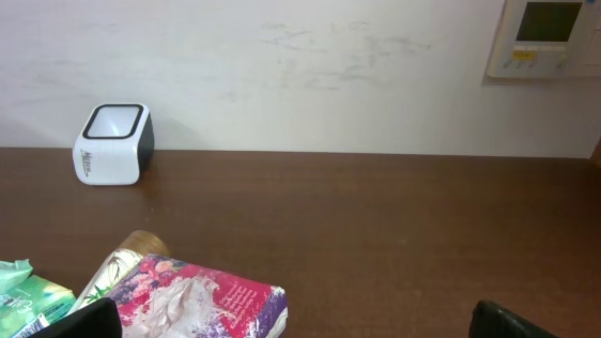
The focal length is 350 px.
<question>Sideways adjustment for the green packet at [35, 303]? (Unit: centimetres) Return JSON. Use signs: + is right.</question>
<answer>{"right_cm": -20}</answer>
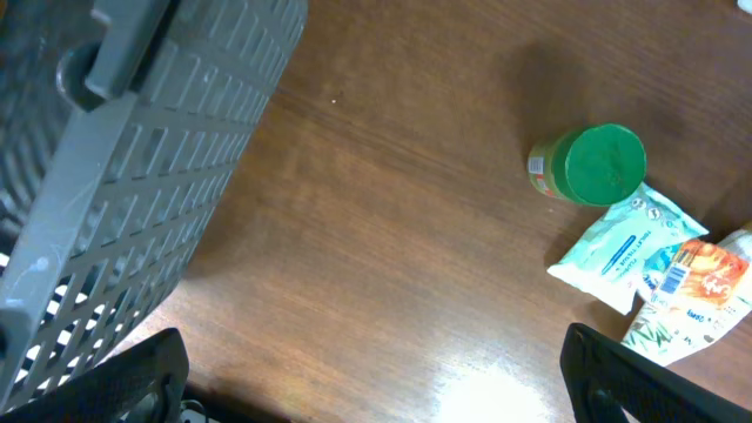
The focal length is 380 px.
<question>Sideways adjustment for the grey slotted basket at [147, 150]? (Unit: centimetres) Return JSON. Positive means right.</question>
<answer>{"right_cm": -10}</answer>
